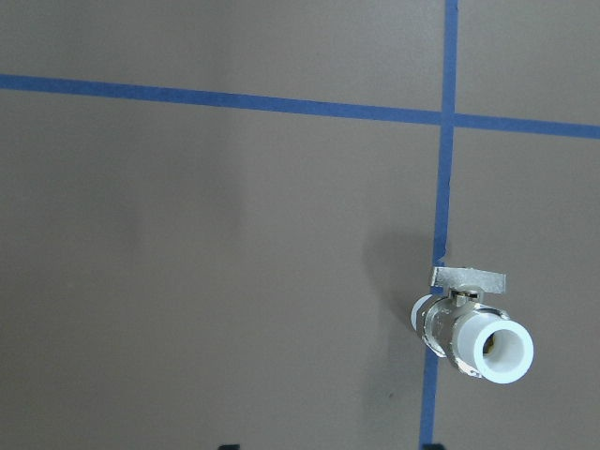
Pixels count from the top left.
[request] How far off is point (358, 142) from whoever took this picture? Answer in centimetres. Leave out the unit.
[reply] 32.2
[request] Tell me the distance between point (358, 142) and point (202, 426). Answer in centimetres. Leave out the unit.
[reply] 23.5
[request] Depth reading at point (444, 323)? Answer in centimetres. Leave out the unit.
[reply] 26.7
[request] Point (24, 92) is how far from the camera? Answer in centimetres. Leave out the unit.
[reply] 30.4
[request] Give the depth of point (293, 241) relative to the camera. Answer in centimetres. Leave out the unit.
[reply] 31.8
